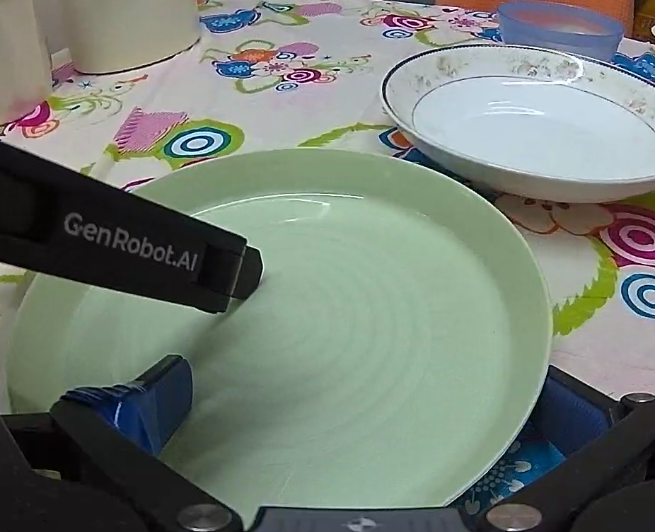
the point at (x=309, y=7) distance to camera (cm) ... 52.5
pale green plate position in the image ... (x=308, y=296)
